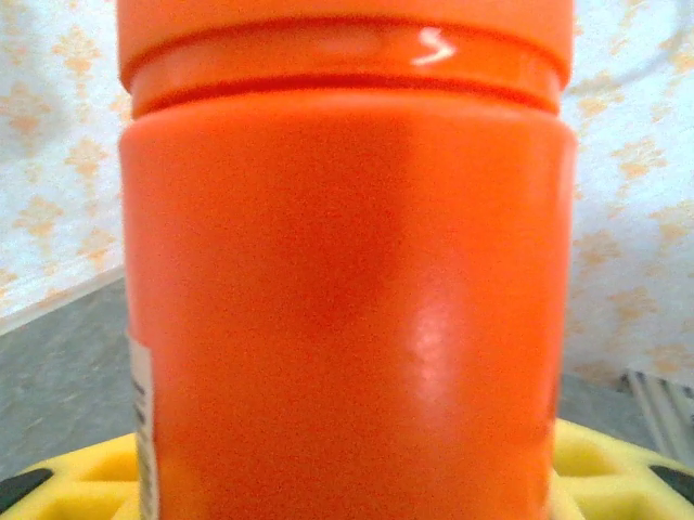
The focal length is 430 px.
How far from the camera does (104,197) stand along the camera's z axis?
0.588m

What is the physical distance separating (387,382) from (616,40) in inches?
23.57

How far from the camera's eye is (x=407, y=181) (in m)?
0.045

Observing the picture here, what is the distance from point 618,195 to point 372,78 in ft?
1.980

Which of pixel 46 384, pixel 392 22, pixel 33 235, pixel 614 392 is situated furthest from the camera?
pixel 614 392

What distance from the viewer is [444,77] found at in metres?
0.046

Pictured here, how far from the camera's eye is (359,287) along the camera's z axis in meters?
0.045

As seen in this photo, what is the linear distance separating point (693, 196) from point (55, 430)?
2.372 feet

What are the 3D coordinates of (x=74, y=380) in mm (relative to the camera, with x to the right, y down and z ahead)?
(-267, 120, 421)

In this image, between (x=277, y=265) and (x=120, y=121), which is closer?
(x=277, y=265)

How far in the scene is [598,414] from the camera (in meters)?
0.506

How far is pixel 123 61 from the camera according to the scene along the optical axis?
53mm

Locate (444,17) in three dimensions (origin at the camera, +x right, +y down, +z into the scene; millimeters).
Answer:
(11, -25, 44)

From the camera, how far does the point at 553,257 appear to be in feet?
0.173

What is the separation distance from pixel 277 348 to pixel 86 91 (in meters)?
0.603

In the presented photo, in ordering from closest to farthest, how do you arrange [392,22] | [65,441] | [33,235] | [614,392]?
[392,22] → [65,441] → [33,235] → [614,392]

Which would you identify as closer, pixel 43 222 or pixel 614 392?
pixel 43 222

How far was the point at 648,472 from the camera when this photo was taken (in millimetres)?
61

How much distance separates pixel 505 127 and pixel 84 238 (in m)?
0.645

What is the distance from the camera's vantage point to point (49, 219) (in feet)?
1.709

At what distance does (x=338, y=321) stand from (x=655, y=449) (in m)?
0.588

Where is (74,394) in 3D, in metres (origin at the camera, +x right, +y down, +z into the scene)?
(-0.257, 0.129, 0.406)

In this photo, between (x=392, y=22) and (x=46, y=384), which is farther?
(x=46, y=384)
